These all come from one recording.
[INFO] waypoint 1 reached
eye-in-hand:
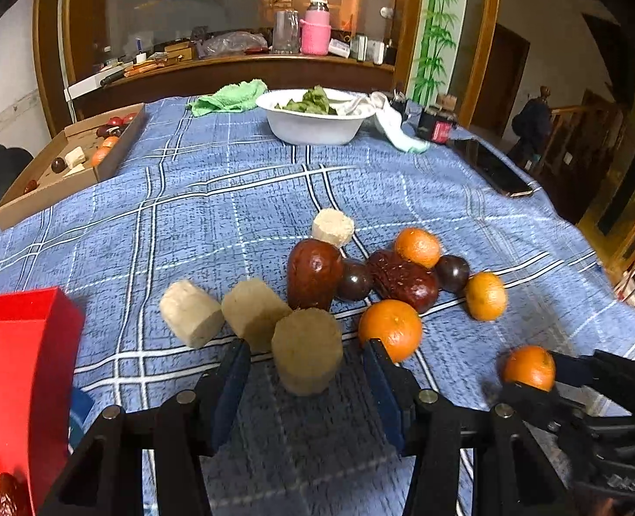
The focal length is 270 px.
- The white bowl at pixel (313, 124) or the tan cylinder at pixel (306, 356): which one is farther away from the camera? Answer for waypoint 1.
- The white bowl
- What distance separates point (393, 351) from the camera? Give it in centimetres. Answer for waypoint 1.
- Approximately 11.9 centimeters
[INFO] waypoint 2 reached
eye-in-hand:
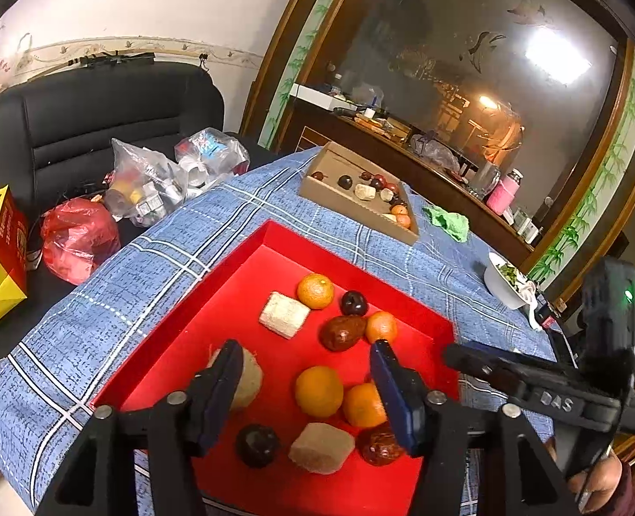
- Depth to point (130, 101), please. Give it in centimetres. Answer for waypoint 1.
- Approximately 61.4 centimeters
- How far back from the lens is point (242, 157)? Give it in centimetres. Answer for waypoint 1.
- Approximately 26.0 centimeters
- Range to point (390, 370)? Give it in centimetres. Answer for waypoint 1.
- Approximately 8.8 centimeters
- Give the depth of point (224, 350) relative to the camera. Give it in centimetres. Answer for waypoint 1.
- Approximately 13.1 centimeters
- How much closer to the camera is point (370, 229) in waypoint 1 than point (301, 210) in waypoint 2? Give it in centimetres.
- 15.5 centimeters
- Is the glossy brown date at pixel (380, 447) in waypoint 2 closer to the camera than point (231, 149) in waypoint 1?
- Yes
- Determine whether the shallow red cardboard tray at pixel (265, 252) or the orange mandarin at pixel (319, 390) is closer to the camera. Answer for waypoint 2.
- The orange mandarin
